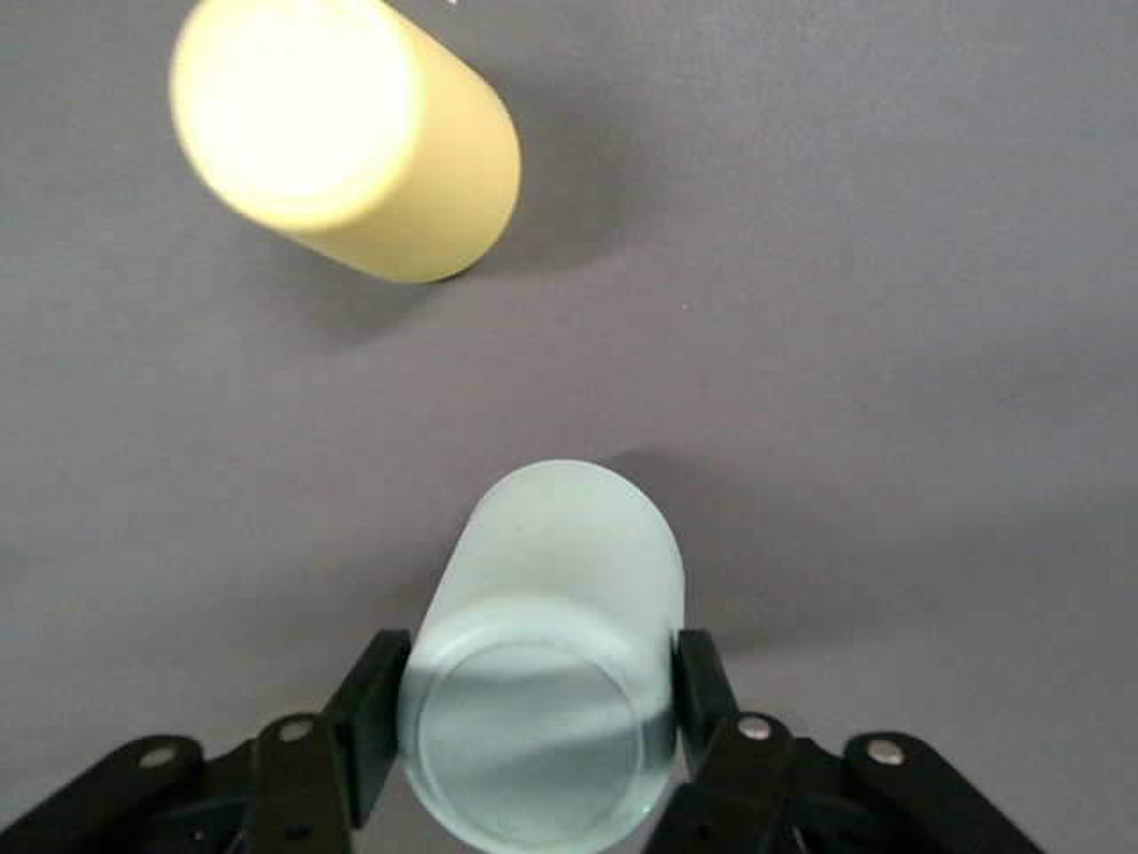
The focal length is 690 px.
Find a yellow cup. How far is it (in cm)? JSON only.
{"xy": [340, 132], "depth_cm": 14.8}
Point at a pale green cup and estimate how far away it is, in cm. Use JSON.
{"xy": [550, 641], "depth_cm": 13.3}
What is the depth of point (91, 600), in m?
0.263
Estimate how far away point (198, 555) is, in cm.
25.8
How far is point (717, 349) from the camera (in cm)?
23.7
